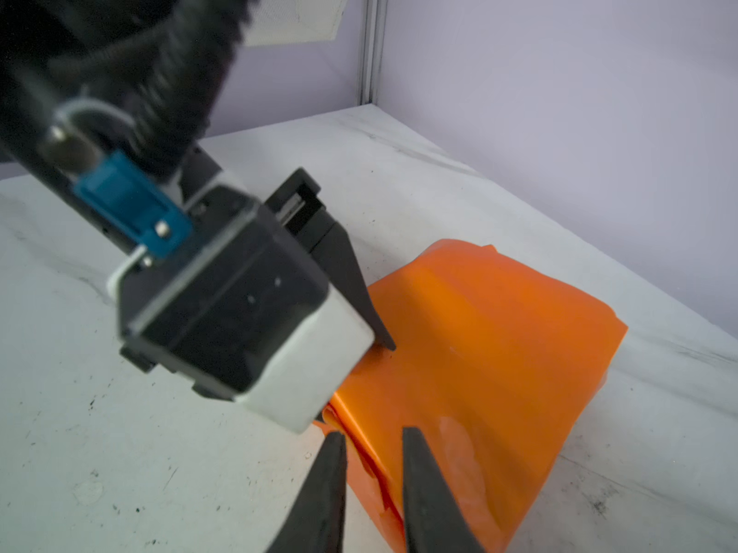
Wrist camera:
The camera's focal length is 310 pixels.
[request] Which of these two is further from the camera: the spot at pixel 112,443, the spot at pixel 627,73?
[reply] the spot at pixel 627,73
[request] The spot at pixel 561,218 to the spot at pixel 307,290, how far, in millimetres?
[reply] 476 mm
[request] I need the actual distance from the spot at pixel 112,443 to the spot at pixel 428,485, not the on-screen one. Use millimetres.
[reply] 246 mm
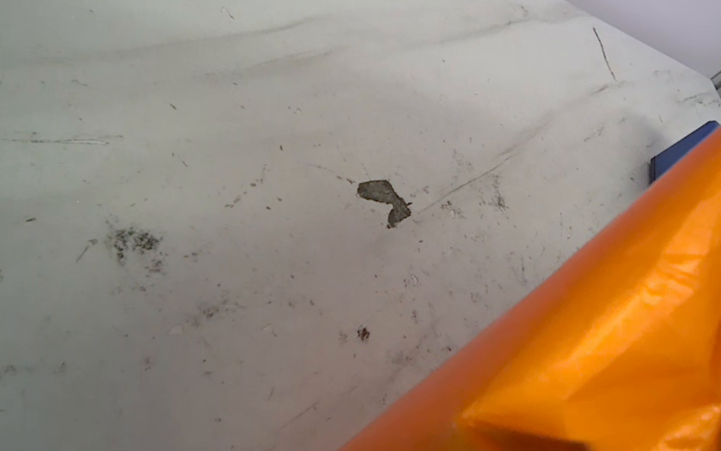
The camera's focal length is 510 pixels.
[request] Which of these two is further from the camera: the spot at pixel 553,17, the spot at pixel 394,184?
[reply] the spot at pixel 553,17
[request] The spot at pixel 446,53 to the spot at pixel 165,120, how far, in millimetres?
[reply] 208 mm
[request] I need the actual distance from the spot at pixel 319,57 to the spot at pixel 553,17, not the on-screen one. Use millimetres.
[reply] 300 mm
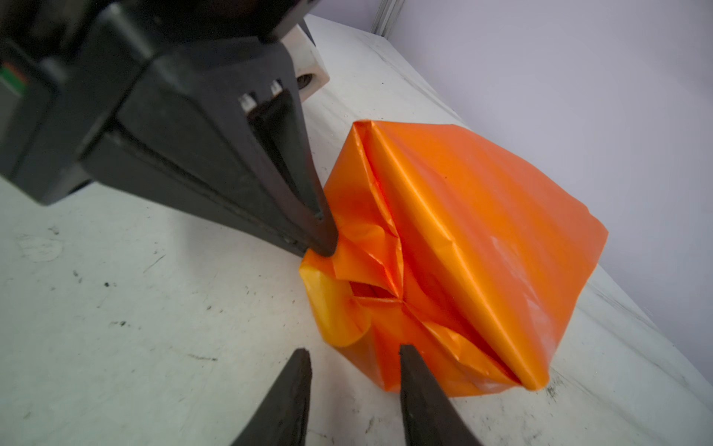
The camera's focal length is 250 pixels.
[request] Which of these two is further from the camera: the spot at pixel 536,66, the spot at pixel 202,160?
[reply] the spot at pixel 536,66
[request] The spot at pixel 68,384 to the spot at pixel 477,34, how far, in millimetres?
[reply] 625 mm
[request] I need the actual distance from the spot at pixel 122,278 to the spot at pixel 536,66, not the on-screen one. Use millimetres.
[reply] 556 mm
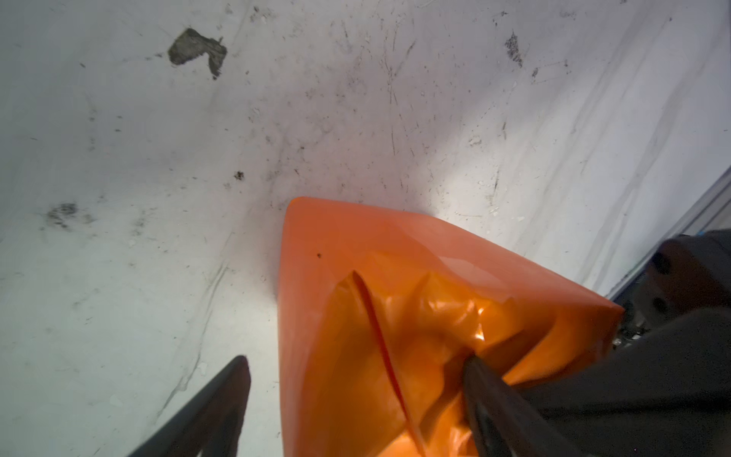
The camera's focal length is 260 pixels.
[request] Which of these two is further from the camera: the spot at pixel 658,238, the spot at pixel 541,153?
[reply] the spot at pixel 658,238
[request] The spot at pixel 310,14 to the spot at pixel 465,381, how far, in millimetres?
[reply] 219 mm
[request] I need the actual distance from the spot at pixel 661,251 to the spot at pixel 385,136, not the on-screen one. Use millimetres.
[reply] 453 mm
